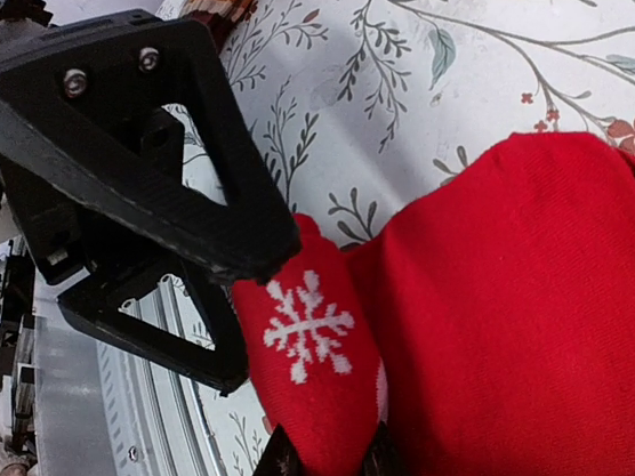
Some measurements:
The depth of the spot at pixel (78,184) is 0.069 meters.
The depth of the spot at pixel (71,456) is 0.298 meters.
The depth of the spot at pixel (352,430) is 0.072 meters.
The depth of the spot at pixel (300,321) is 0.084 meters.
